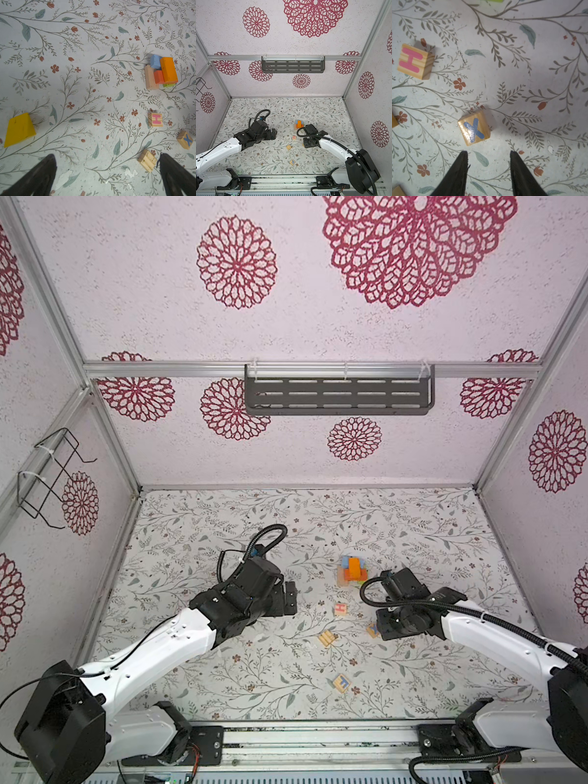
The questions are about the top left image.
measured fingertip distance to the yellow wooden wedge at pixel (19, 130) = 6 in
